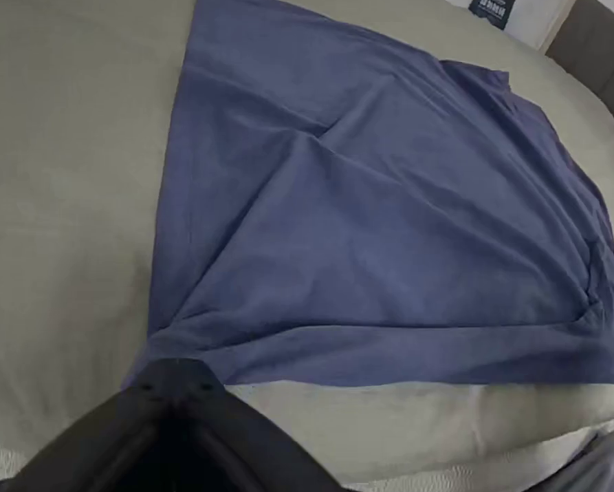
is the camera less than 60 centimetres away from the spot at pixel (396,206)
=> Yes.
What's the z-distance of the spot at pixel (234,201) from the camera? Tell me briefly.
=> Close to 24.5 centimetres.
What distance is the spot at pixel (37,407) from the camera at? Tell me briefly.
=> About 14.1 centimetres.
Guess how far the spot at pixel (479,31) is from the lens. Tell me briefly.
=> Approximately 90.1 centimetres.
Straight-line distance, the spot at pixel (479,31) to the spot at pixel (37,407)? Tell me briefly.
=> Somewhere around 115.6 centimetres.
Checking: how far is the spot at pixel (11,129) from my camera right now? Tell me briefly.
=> Maybe 19.6 centimetres.
